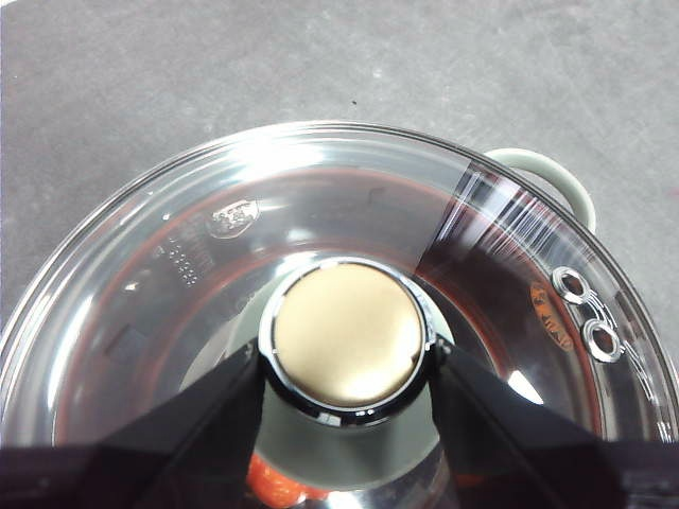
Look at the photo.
Depth comparison of the spot at (x=124, y=253) and the spot at (x=529, y=113): the farther is the spot at (x=529, y=113).
The spot at (x=106, y=410) is farther from the camera than the spot at (x=142, y=478) by 12.7 centimeters.
The depth of the spot at (x=631, y=418) is 18.5 centimeters.
The z-distance from the camera to the spot at (x=274, y=315) is 11.7 centimeters.
